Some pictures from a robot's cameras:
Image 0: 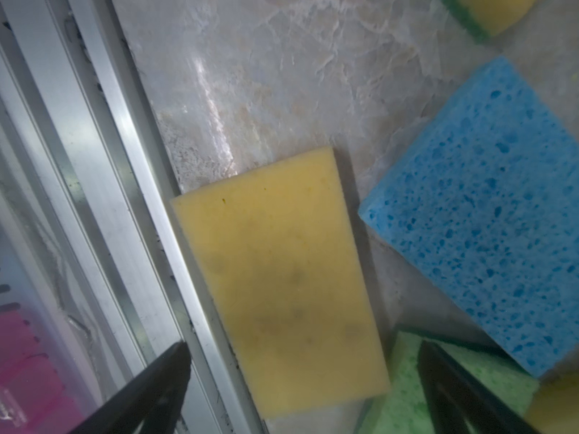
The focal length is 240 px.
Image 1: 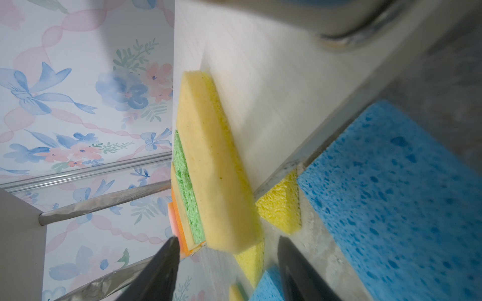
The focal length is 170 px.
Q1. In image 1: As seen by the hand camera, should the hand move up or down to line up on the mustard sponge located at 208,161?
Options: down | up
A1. up

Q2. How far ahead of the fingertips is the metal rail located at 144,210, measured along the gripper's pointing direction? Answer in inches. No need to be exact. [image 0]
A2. 2 in

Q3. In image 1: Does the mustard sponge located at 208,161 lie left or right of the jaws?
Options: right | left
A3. left

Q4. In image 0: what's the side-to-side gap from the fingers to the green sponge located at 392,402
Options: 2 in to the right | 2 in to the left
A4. 2 in to the right

